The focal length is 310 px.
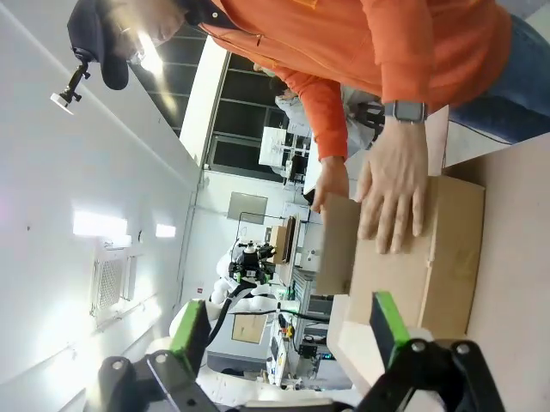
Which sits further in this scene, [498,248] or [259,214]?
[259,214]

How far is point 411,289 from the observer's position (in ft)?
1.43

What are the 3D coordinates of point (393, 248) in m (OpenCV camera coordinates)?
(0.187, 0.055, 0.478)

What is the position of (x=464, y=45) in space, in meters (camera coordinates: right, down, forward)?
(0.363, -0.329, 0.463)

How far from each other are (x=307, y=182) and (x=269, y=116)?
382.8 centimetres

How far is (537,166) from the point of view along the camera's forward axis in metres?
0.32

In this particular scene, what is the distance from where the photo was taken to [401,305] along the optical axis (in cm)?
44.6

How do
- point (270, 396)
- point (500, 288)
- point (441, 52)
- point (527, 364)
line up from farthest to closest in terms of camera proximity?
1. point (270, 396)
2. point (441, 52)
3. point (500, 288)
4. point (527, 364)

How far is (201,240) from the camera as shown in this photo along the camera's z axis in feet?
17.34

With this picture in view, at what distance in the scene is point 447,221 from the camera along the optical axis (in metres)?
0.42

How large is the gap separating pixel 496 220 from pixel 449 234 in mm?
88

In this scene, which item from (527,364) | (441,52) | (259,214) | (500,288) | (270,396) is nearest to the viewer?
(527,364)

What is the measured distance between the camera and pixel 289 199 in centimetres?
553.9

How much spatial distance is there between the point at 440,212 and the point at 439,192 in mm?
30

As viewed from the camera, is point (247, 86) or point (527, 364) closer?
point (527, 364)

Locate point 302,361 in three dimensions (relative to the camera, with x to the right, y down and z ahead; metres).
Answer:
(0.211, 1.283, 2.491)

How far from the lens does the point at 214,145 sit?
5.46 m

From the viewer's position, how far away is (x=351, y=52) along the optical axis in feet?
1.73

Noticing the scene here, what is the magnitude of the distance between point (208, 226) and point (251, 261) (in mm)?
4381

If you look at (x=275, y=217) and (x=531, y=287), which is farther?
(x=275, y=217)

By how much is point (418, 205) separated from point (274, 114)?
5.58 metres

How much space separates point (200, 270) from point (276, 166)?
86.73 inches

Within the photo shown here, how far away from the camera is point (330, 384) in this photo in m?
2.41
